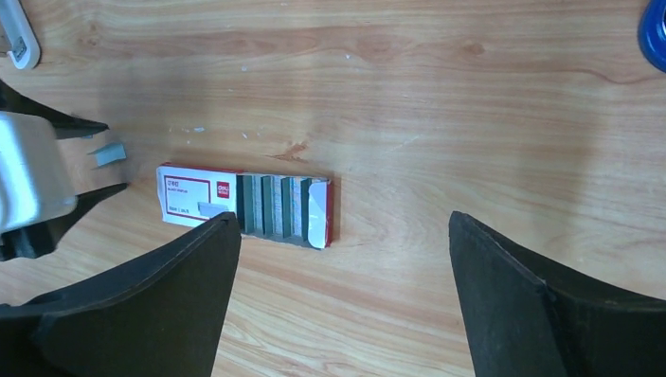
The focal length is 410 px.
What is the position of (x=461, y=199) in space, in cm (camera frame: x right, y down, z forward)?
(6.3, 0.5, 19.6)

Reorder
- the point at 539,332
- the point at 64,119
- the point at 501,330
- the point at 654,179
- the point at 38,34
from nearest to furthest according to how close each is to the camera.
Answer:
the point at 539,332
the point at 501,330
the point at 654,179
the point at 64,119
the point at 38,34

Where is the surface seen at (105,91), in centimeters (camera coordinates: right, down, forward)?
(-17.1, -7.3, 30.6)

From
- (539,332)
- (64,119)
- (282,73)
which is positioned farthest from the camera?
(64,119)

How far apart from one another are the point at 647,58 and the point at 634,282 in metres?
0.09

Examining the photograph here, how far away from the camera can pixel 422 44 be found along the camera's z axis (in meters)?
0.19

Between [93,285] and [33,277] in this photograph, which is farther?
[33,277]

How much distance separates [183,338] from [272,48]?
17.4cm

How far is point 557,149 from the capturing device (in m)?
0.17

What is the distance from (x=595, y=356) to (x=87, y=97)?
0.36 metres

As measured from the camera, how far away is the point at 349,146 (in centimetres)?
21.9

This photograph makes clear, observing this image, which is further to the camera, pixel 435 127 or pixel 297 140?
pixel 297 140

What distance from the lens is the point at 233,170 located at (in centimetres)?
25.8

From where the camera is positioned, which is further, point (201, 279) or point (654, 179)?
point (654, 179)

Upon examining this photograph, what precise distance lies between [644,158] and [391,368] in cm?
16.2

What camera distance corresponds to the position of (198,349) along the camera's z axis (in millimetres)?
112

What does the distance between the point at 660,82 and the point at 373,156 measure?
125mm

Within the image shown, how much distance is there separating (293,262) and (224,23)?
15.2 cm

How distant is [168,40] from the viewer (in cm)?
26.7

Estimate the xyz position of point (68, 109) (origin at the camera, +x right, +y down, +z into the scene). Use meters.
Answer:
(-0.214, -0.064, 0.330)

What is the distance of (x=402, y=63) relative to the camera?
19.8cm

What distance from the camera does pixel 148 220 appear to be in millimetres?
307

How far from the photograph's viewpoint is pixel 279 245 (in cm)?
25.3
